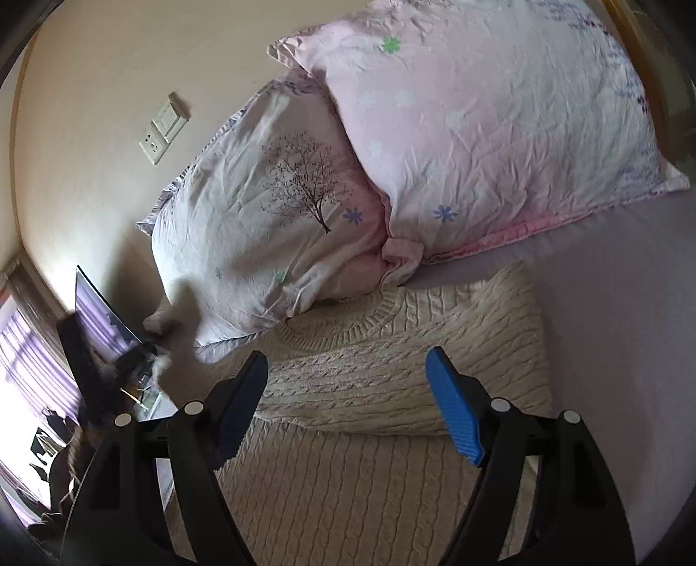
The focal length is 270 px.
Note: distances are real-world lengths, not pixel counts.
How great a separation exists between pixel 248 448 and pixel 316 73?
503 millimetres

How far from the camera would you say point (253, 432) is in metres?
0.281

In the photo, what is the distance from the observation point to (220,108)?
1.234 feet

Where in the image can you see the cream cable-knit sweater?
(392, 375)

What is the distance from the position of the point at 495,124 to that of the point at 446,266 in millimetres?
178

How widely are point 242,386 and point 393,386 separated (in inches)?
6.68

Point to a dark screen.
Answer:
(102,314)

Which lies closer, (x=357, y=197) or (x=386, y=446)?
(x=386, y=446)

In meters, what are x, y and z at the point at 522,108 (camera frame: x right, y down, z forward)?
(0.157, -0.158, 0.164)

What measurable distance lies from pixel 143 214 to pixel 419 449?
82.0cm

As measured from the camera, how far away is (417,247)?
312 mm

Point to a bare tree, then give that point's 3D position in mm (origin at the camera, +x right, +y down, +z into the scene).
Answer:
[315,194], at (-42, -112, 325)

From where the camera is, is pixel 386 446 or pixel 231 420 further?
pixel 386 446

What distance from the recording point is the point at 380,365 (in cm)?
25.6

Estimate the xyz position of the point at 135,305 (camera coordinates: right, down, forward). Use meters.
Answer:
(-0.871, 0.090, 0.848)

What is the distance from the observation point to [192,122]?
15.65 inches

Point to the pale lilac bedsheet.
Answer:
[618,327]

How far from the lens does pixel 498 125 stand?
0.608 ft

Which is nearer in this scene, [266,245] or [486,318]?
[486,318]

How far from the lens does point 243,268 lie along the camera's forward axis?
0.380 meters

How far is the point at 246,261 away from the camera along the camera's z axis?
0.373 m
